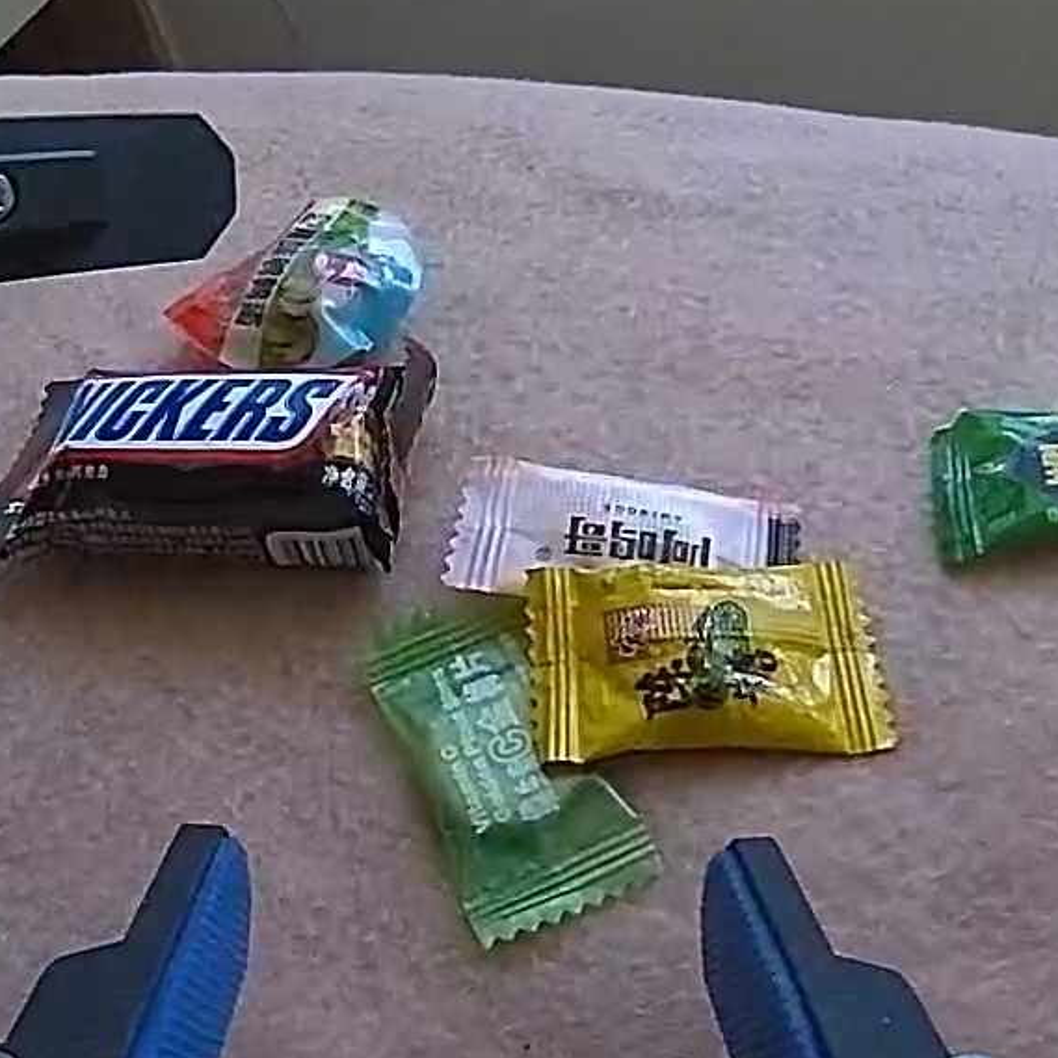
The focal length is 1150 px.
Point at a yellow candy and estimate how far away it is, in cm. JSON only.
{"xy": [646, 649], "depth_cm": 14.3}
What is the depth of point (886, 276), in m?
0.184
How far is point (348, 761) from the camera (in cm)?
15.3
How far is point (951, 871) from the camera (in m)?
0.129
